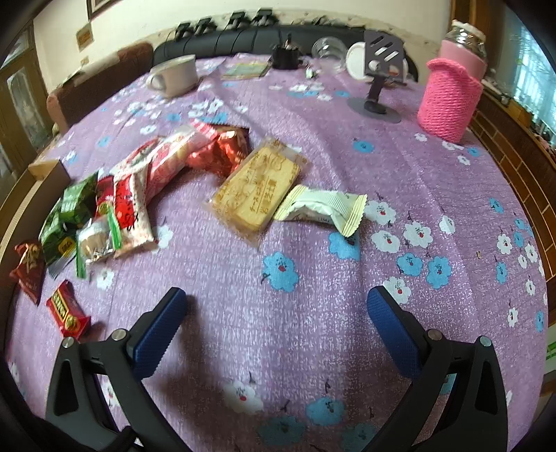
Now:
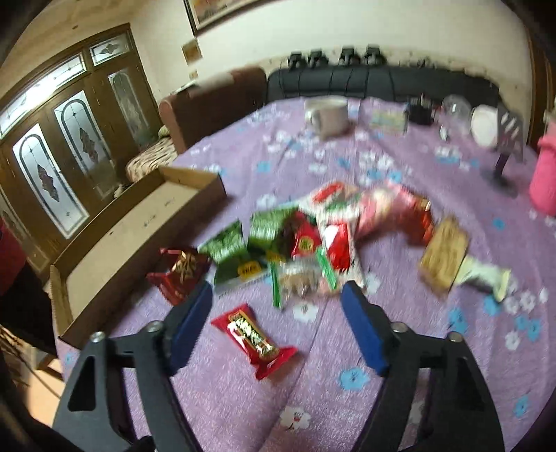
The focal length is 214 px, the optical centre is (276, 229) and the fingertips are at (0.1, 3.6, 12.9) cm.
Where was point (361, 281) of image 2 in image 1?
[149, 235]
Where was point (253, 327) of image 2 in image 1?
[62, 301]
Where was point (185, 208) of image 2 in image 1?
[33, 201]
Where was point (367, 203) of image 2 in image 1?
[161, 149]
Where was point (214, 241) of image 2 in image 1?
[46, 226]
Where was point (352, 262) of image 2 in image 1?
[136, 215]
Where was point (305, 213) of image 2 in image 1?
[111, 177]
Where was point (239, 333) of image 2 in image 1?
[54, 308]
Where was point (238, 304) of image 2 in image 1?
[62, 281]
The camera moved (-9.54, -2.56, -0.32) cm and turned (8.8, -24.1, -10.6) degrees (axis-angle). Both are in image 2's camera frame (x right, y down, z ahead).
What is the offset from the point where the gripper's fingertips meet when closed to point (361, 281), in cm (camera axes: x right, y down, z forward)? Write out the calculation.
In image 1: (149, 235)
Lens distortion: too large to triangulate
Depth ≈ 15.6 cm
Right of the camera ≈ 6.8 cm
Down from the camera ≈ 4.0 cm
From the fingertips = (right, down, depth) − fingertips = (6.8, 4.0, 15.6) − (0.1, 3.6, 12.9) = (6.7, 0.4, 2.7) cm
Between the fingers? no
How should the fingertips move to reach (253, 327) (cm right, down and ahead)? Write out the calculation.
In image 1: (62, 301)
Lens distortion: too large to triangulate
Depth ≈ 13.6 cm
Right of the camera ≈ -1.6 cm
Down from the camera ≈ 6.7 cm
From the fingertips = (right, down, depth) − fingertips = (-1.6, 6.7, 13.6) − (0.1, 3.6, 12.9) = (-1.7, 3.1, 0.7) cm
Between the fingers? no
